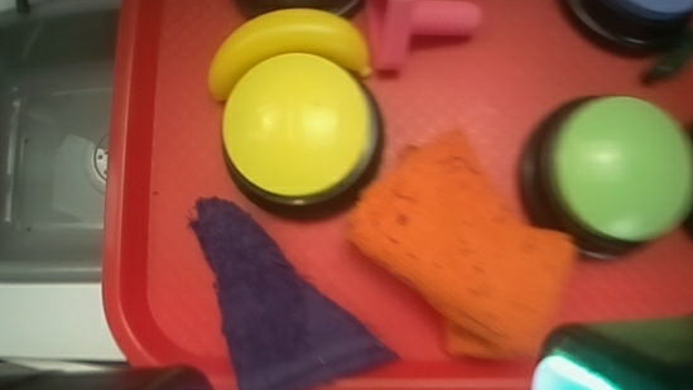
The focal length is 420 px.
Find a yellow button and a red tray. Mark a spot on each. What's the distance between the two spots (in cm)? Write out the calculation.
Yellow button: at (296, 124), depth ~ 19.2 cm
Red tray: at (495, 85), depth ~ 23.1 cm
Difference across the image ~ 10.9 cm
Depth difference = 23.1 - 19.2 = 3.9 cm
Total distance = sqrt(difference across the image**2 + depth difference**2) = sqrt(10.9**2 + 3.9**2) = 11.6 cm
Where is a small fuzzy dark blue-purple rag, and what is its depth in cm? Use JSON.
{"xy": [293, 341], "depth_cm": 20.3}
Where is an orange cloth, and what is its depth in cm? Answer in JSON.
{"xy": [433, 221], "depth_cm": 18.9}
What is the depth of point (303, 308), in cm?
20.7
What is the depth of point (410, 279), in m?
0.189
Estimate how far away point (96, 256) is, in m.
0.226
